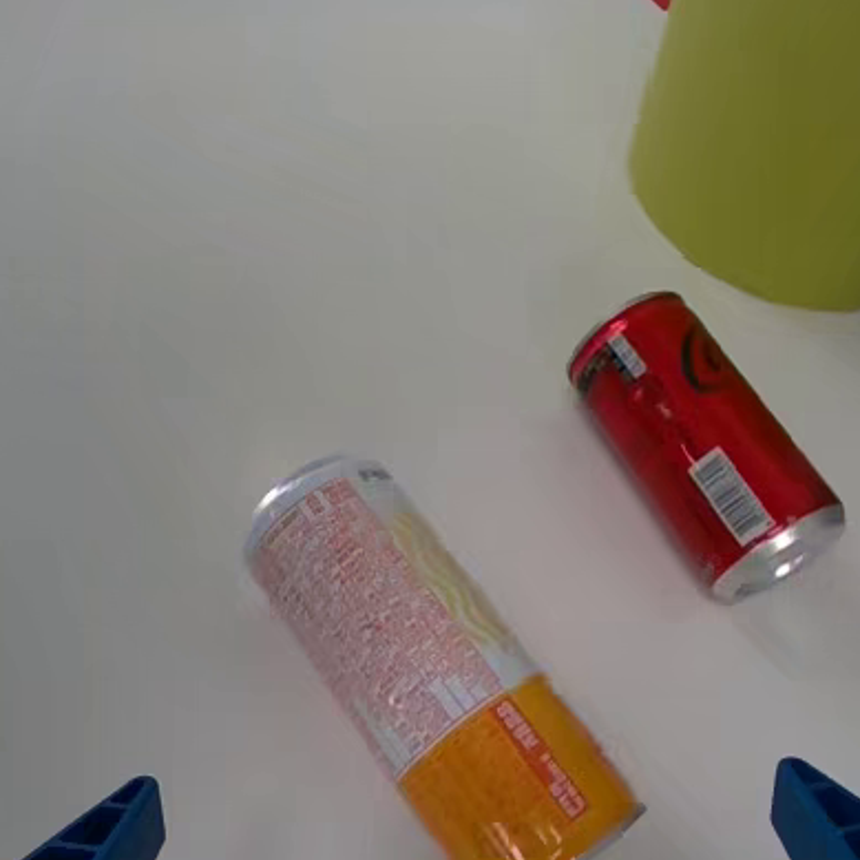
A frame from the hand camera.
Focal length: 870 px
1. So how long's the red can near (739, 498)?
Approx. 111 millimetres
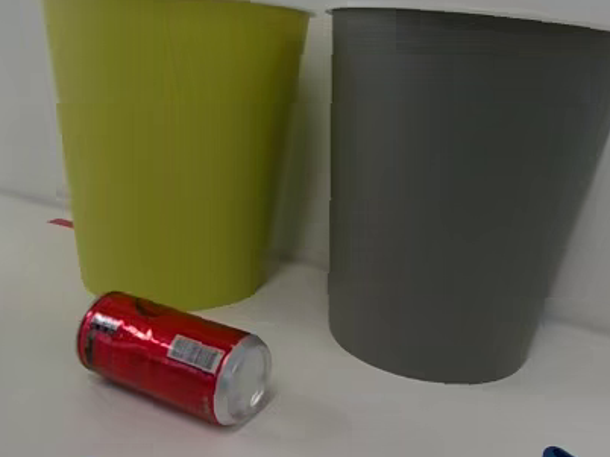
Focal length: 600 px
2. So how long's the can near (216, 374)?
Approx. 113 millimetres
